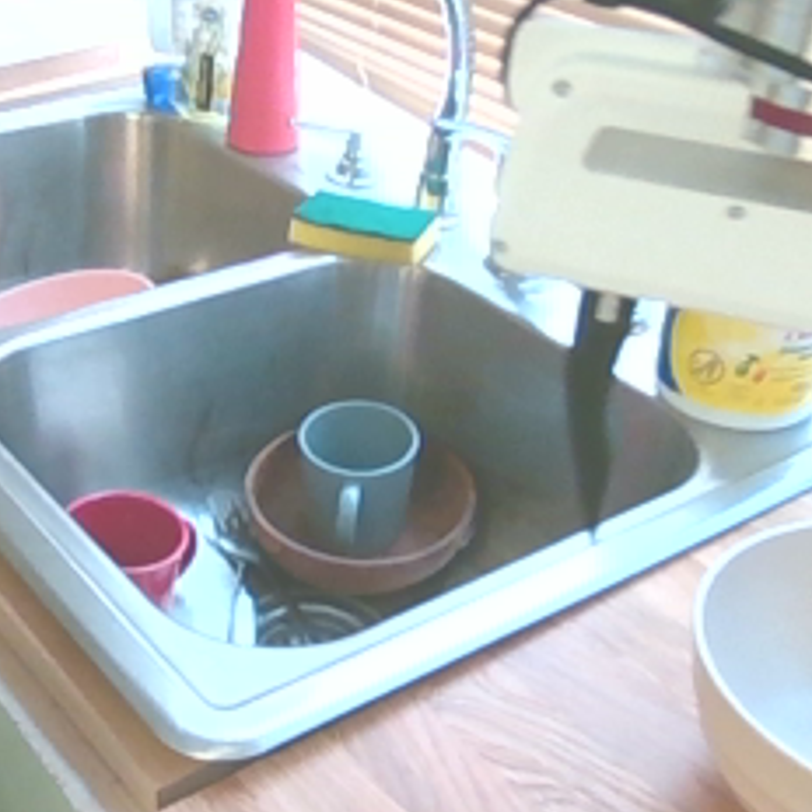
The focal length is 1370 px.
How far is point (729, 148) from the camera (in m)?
0.420
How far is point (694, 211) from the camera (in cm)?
43.0
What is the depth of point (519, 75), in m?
0.447
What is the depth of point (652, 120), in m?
0.425
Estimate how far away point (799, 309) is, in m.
0.431
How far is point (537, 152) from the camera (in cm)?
44.1
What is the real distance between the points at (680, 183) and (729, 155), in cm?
1.6
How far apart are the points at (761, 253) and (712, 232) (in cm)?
1.6
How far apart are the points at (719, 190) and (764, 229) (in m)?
0.018
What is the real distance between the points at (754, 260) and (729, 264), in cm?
0.7
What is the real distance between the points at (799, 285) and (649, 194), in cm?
5.4
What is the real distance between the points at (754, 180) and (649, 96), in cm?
4.1
